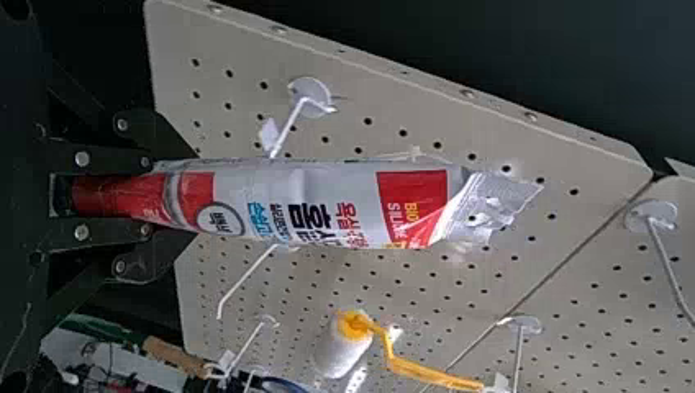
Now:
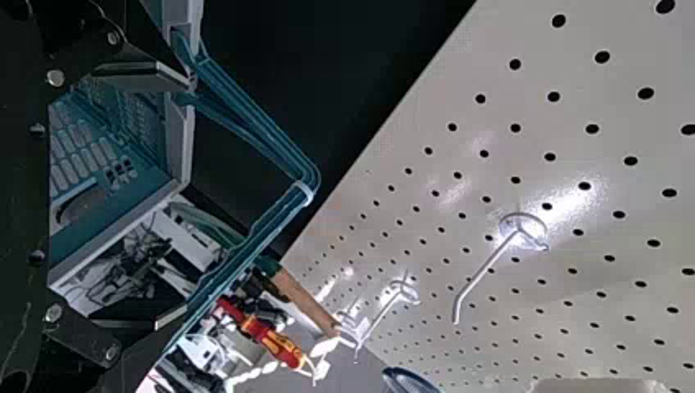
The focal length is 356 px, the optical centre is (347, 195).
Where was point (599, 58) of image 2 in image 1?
[226, 135]
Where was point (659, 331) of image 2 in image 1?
[390, 274]
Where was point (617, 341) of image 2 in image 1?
[384, 292]
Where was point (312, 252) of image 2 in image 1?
[196, 319]
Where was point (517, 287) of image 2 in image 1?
[312, 282]
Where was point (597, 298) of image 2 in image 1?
[349, 268]
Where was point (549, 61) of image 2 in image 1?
[209, 143]
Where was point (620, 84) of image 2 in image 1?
[244, 144]
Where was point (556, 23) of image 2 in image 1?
[197, 125]
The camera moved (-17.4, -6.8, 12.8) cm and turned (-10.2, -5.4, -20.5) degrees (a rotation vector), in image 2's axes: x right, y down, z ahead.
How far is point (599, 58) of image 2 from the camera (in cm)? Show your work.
Same point in image 1: (226, 135)
Lens distortion: small
Corrected for the turn = (226, 135) rotated by (10.2, 5.4, 20.5) degrees = (297, 36)
Parallax in x = 297 - 599 = -302 px
Pixels from centre = 297 - 347 = -50 px
Depth = (focal length * move right - pixels from centre * move ahead) / parallax = (356 * (-17.4) - (-50) * 12.8) / (-302) = (-6194.4 - (-640)) / (-302) = -5554.4 / (-302) = 18.4 cm
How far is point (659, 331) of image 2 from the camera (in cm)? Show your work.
Same point in image 1: (390, 274)
Lens distortion: small
Corrected for the turn = (390, 274) rotated by (10.2, 5.4, 20.5) degrees = (403, 227)
Parallax in x = 403 - 659 = -256 px
Pixels from centre = 403 - 347 = 56 px
Depth = (focal length * move right - pixels from centre * move ahead) / parallax = (356 * (-17.4) - 56 * 12.8) / (-256) = (-6194.4 - 716.8) / (-256) = -6911.2 / (-256) = 27.0 cm
